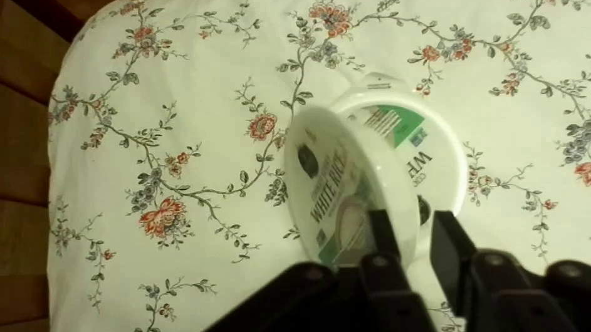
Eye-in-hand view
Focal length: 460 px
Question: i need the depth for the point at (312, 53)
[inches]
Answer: 15.7 inches

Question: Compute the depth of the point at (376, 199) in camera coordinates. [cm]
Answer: 19.5 centimeters

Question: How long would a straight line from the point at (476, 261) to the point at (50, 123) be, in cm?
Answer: 40.1 centimeters

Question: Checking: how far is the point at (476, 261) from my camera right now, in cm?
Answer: 12.3 centimeters

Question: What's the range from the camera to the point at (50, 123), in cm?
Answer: 42.0 centimeters

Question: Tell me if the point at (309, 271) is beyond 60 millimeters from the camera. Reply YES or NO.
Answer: YES

